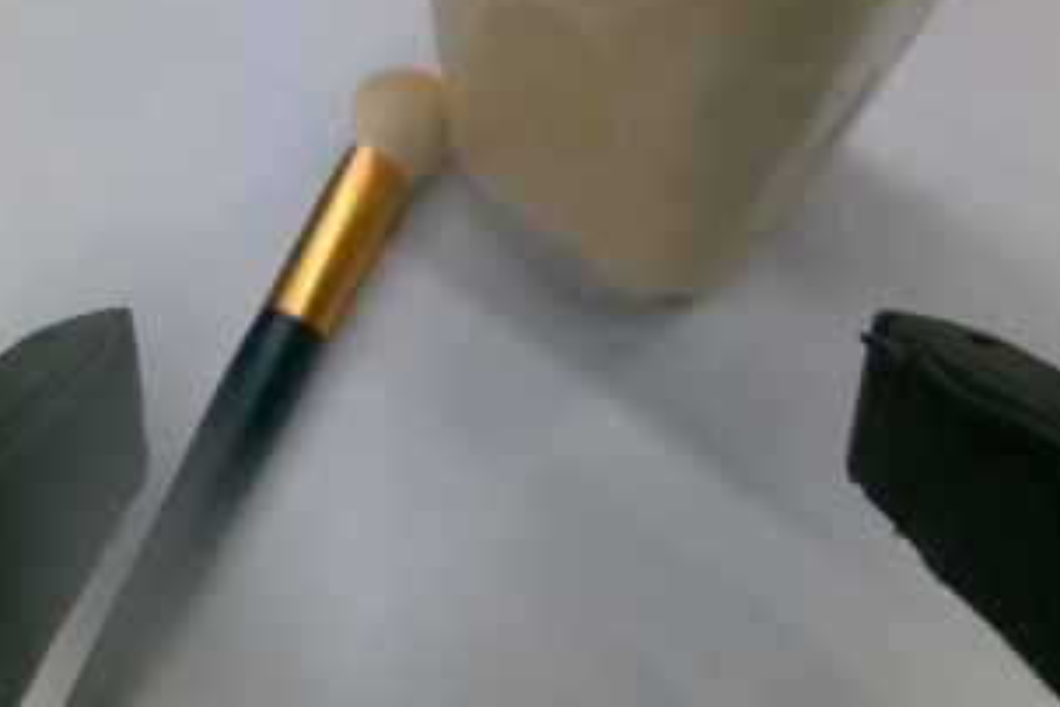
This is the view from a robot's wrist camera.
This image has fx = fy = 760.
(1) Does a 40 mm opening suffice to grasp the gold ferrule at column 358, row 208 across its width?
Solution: Yes.
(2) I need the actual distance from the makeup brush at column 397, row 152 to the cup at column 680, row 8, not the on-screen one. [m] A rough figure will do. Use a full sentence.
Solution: The makeup brush at column 397, row 152 and the cup at column 680, row 8 are 0.09 m apart.
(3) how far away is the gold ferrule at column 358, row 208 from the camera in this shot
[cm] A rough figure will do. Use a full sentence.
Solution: The camera is separated from the gold ferrule at column 358, row 208 by 18 cm.
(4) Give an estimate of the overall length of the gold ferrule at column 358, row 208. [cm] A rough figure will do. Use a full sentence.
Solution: The longest side of the gold ferrule at column 358, row 208 is approximately 4 cm.
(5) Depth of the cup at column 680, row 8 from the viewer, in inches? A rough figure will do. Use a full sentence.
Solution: From where the picture was taken, the cup at column 680, row 8 is about 4 in away.
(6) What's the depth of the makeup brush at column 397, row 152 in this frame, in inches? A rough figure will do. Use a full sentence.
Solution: In this image, the depth of the makeup brush at column 397, row 152 is roughly 7 in.
